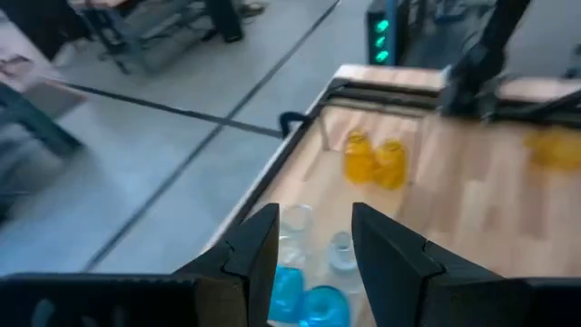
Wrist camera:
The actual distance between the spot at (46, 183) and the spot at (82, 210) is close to 0.63m.
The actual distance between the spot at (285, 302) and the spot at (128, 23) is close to 3.81m.
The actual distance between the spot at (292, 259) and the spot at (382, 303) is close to 0.47m.
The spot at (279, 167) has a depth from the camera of 0.75m.
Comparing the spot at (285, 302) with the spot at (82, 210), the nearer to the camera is the spot at (285, 302).
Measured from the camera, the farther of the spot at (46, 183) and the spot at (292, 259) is the spot at (46, 183).
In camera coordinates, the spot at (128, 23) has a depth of 3.24m.
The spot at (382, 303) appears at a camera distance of 0.08m.
